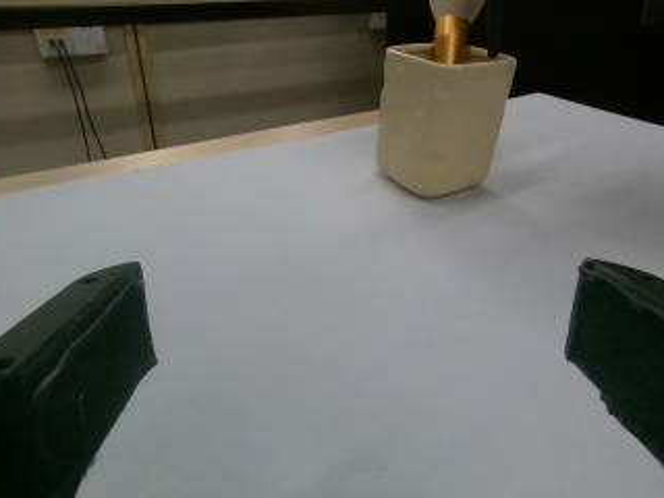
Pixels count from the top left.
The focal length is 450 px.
Input: Would a 200 millimetres slot accommodate the cup widthwise?
Options: No | Yes
Output: Yes
Input: How far is the cup at x=445, y=119 away from the ferrule at x=449, y=36?
Options: 54 millimetres | 34 millimetres | 133 millimetres | 84 millimetres
Output: 84 millimetres
Input: How far into the scene is the cup, counting from the camera?
Options: 188 millimetres | 335 millimetres
Output: 335 millimetres
